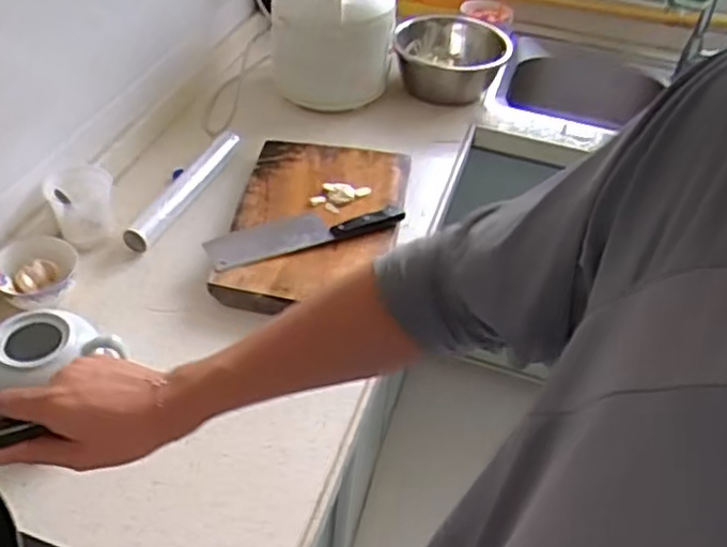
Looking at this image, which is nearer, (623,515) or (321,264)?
(623,515)

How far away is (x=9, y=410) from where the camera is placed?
0.490m

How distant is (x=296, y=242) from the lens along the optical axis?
106.7cm

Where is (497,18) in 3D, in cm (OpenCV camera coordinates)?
(31.4, -59.7, 170.6)

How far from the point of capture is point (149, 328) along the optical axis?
0.969m

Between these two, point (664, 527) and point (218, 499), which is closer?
point (664, 527)

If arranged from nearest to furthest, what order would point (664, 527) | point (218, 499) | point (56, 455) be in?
point (664, 527) → point (56, 455) → point (218, 499)

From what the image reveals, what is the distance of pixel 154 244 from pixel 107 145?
0.854 ft

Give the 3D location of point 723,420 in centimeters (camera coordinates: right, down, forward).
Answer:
(11.1, 4.5, 23.0)

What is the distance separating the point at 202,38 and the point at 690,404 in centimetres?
142.6

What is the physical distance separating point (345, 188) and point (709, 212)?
0.949m

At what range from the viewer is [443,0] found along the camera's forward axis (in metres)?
1.759

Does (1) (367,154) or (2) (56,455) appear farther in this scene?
(1) (367,154)

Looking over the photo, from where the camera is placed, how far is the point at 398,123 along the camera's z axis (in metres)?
1.416

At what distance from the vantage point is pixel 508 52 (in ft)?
5.169

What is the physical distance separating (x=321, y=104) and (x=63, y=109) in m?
0.526

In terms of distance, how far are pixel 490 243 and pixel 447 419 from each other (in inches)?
45.25

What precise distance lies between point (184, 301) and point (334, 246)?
9.09 inches

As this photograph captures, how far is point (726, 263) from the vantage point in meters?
0.250

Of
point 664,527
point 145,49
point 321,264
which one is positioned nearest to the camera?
point 664,527

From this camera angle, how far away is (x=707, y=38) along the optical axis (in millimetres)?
1598

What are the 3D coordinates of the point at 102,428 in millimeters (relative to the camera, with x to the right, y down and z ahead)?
(-181, 107, 494)

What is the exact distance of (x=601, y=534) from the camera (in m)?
0.271
